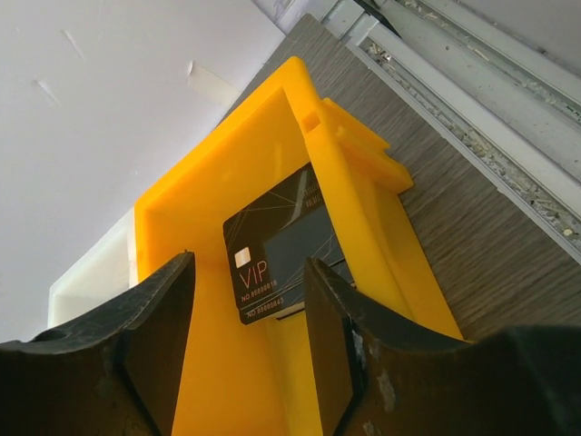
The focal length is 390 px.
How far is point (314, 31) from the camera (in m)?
0.262
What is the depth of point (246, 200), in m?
0.214
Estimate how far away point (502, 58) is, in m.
0.210
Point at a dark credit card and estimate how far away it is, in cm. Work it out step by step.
Location: (278, 246)
Endpoints: (260, 197), (300, 310)
Span in the image = sqrt((300 - 260)^2 + (310 - 197)^2) = 120 px
Real span: about 6.2 cm
Depth = focal length * real span / span in the image = 390 * 6.2 / 120 = 20.1 cm
